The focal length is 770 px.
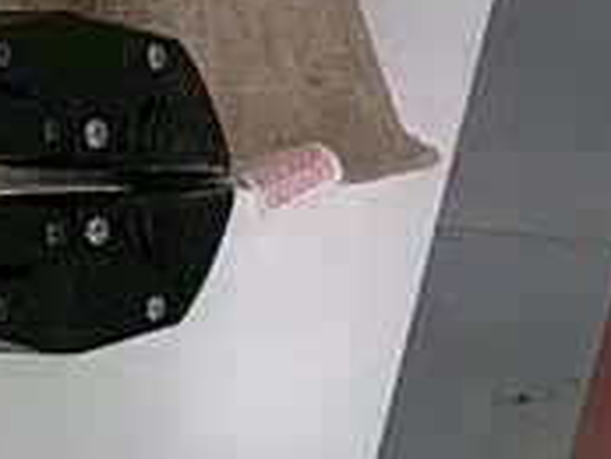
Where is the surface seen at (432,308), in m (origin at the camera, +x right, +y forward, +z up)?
(0.259, 1.555, -0.162)

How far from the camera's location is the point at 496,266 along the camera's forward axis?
1.629 meters

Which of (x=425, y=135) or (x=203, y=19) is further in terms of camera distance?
(x=425, y=135)

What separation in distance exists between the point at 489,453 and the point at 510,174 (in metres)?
0.700

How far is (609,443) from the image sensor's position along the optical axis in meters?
2.161

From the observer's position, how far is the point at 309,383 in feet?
1.239

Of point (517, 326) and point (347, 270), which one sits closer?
point (347, 270)

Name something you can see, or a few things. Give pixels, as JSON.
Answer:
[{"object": "small printed label", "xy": [294, 174]}]

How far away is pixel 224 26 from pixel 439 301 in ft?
4.360

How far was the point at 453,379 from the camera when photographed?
5.459 feet

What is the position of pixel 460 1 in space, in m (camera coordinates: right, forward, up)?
(0.074, 0.356, 0.109)

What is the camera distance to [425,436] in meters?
1.662

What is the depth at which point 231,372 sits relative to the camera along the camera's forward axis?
0.352 meters

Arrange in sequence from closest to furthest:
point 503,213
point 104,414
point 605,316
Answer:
point 104,414, point 503,213, point 605,316

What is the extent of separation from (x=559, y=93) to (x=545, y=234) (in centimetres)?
32.9

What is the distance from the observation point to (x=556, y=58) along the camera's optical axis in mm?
1543

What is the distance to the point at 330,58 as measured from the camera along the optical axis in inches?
12.44

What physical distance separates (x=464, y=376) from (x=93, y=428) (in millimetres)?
1444
